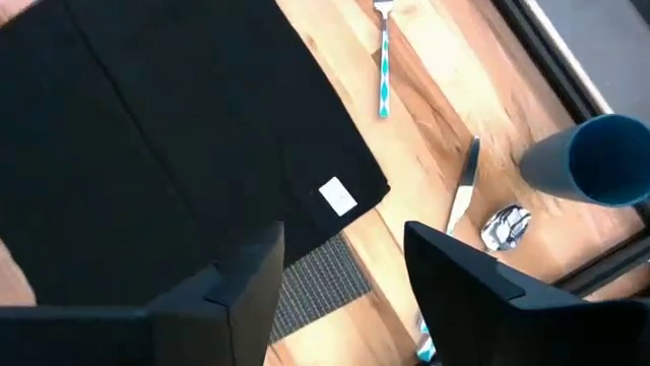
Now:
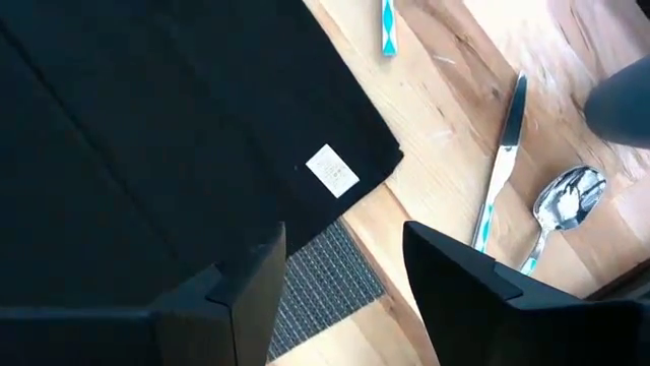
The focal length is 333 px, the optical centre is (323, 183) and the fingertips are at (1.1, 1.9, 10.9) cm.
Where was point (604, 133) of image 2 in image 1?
[533, 182]
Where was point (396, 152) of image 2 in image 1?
[385, 186]
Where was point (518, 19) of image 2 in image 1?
[475, 100]
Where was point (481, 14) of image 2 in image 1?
[450, 94]
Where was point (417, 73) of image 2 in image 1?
[403, 131]
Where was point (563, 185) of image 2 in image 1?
[498, 218]
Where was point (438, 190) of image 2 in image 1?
[414, 215]
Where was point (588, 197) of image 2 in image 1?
[516, 228]
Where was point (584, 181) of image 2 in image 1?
[512, 216]
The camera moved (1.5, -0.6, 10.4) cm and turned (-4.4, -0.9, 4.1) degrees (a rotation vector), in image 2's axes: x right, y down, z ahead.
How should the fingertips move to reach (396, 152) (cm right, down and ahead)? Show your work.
In image 1: (385, 186)
Lens distortion: small
Without the rotation = (385, 186) rotated by (4.4, 0.9, -4.1) degrees = (390, 156)
Parallax in x = 390 − 396 = -6 px, too small to triangulate
Estimated depth ≈ 28.3 cm
Right of the camera = (x − centre x) × depth ÷ focal length = (396 − 323) × 28.3 ÷ 333 = 6.2 cm
Down from the camera = (y − centre y) × depth ÷ focal length = (152 − 183) × 28.3 ÷ 333 = -2.6 cm
Offset = (right, down, depth) − fingertips = (6.2, -2.6, 28.3) − (1.1, 1.9, 10.9) = (5.1, -4.5, 17.4) cm
Between the fingers? no
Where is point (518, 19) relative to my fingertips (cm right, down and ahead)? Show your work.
In image 1: (475, 100)
Lens distortion: small
Without the rotation = (475, 100) rotated by (4.4, 0.9, -4.1) degrees = (478, 60)
Parallax in y = 60 − 19 = 41 px
Pixels from centre = 60 − 183 = -123 px
Depth = (focal length × move down − pixels from centre × move ahead) ÷ parallax = (333 × (-0.6) − (-123) × 10.4) ÷ 41 = (-199.8 − (-1279.2)) ÷ 41 = 1079.4 ÷ 41 = 26.3 cm
Right of the camera ≈ 15.6 cm
Down from the camera ≈ -13.1 cm
Offset = (right, down, depth) − fingertips = (15.6, -13.1, 26.3) − (1.1, 1.9, 10.9) = (14.5, -15.0, 15.4) cm
Between the fingers? no
